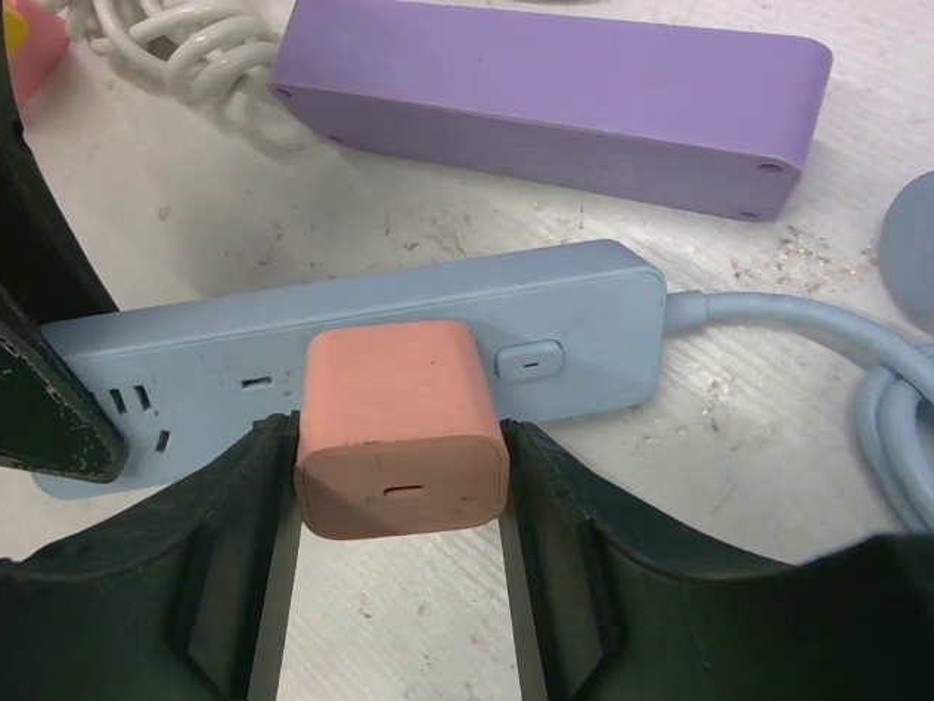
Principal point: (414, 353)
Give the 3D coordinates of the salmon-pink plug relative to the camera origin, in inches, with the axis convention x right, y down, z forward.
Answer: [-0.1, 0.6, 4.8]
